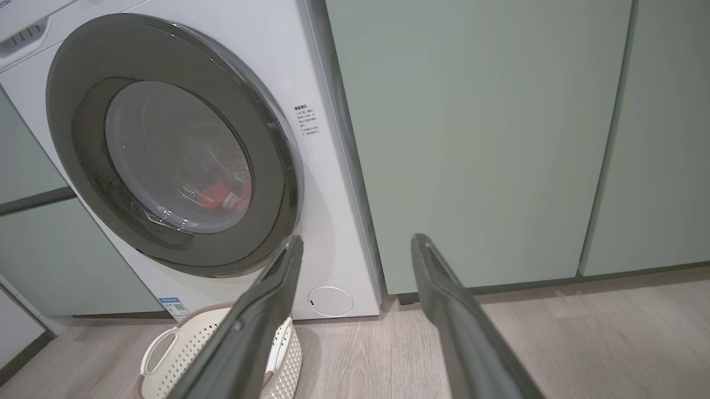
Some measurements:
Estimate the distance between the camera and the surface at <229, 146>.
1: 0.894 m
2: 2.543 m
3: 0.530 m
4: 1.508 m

3: 0.530 m

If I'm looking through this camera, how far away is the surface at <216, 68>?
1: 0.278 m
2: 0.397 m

2: 0.397 m

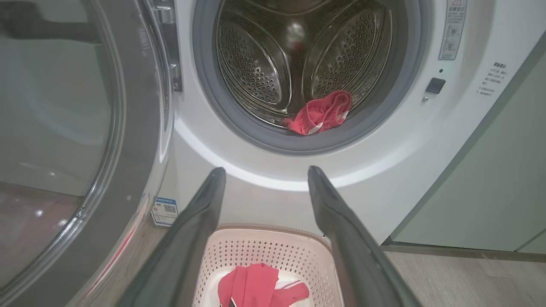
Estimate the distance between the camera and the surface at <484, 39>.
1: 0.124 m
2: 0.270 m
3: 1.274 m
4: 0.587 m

2: 0.270 m

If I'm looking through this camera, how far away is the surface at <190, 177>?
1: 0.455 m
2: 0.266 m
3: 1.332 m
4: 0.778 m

1: 0.455 m

